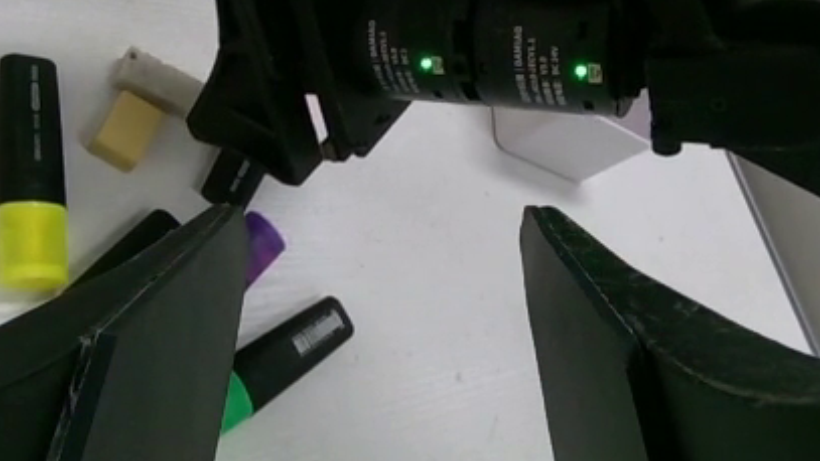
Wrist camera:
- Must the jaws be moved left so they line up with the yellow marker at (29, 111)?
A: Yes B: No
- A
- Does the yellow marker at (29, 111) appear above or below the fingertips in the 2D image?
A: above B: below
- A
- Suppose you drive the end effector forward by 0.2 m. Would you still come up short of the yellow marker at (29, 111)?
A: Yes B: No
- B
